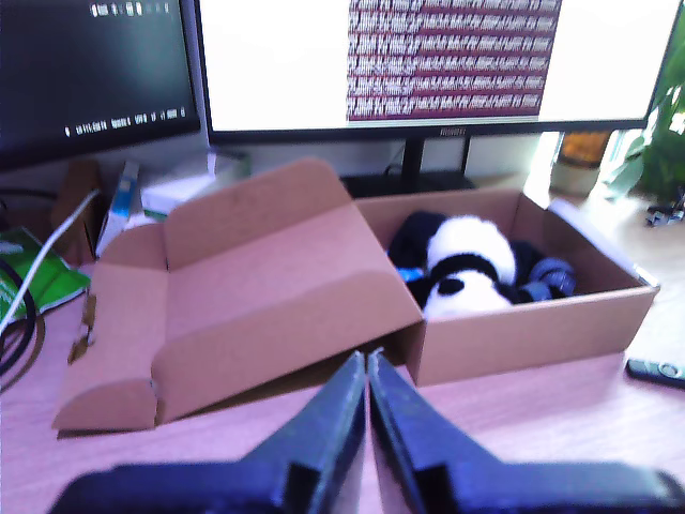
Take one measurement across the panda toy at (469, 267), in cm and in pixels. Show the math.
Real size: about 8.4 cm
Opposite edges: (426, 267), (515, 267)
Apparent size = 515 - 426 = 89 px
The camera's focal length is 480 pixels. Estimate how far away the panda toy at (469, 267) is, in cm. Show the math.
Distance from the camera = focal length * real size / apparent size = 480 * 8.4 / 89 = 45.3 cm
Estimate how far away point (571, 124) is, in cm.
60.4
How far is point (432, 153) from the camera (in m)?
0.734
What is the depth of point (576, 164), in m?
0.704
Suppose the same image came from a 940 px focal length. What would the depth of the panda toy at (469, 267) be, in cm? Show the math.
Distance from the camera = focal length * real size / apparent size = 940 * 8.4 / 89 = 88.7 cm
